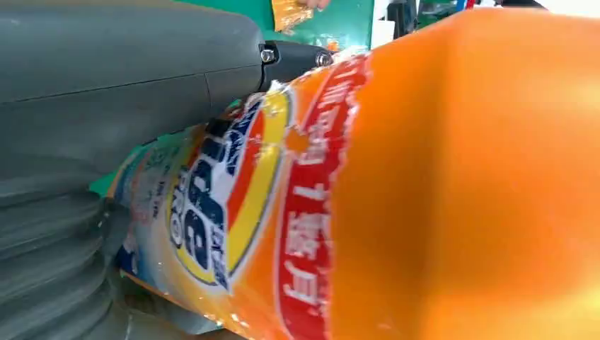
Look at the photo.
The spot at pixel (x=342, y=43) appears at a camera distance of 66.4 cm.
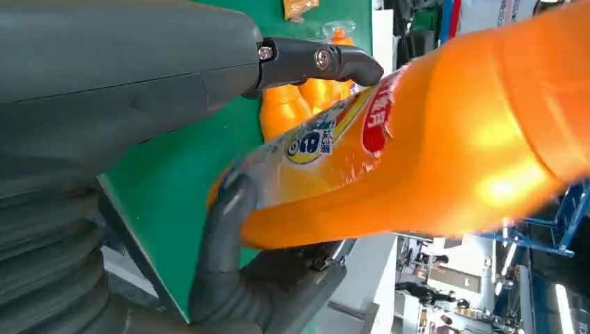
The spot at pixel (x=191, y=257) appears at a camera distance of 37.3 cm.
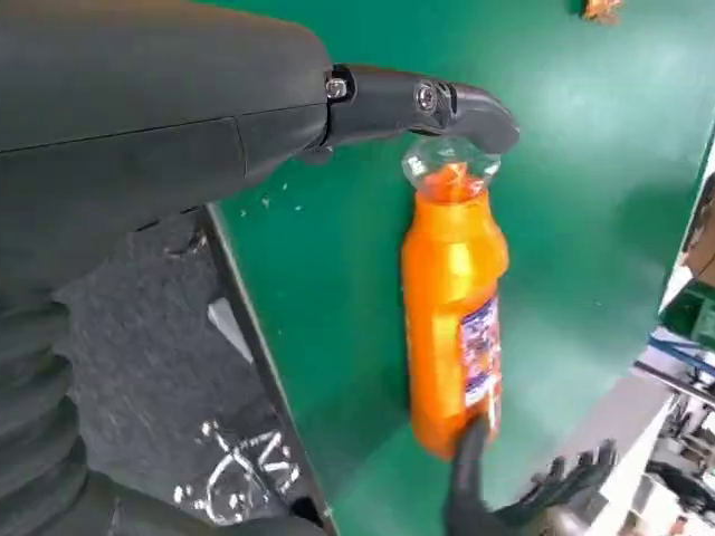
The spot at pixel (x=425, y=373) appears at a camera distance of 37.7 cm.
